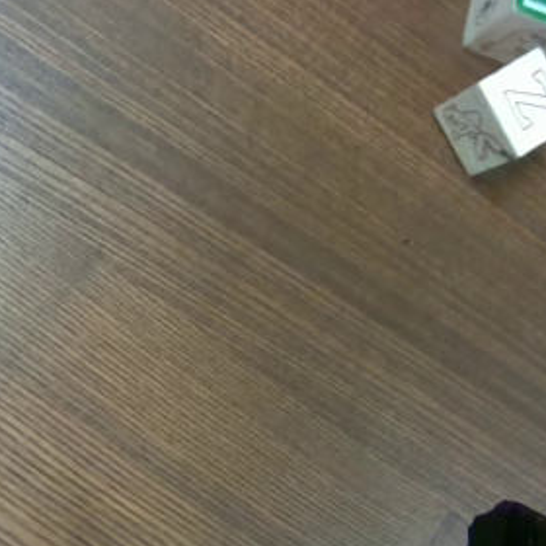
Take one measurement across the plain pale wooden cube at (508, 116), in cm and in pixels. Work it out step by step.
Real size ≈ 3.0 cm
Edges: (486, 79), (529, 152)
Apparent size = sqrt((529 - 486)^2 + (152 - 79)^2) = 85 px
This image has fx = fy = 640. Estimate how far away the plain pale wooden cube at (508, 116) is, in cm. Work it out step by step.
Distance = focal length * real size / apparent size = 640 * 3.0 / 85 = 22.6 cm
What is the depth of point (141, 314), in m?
0.228
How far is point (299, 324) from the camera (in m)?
0.238
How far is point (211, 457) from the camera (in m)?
0.229
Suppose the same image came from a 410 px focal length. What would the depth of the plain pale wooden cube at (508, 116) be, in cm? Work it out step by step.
Distance = focal length * real size / apparent size = 410 * 3.0 / 85 = 14.5 cm
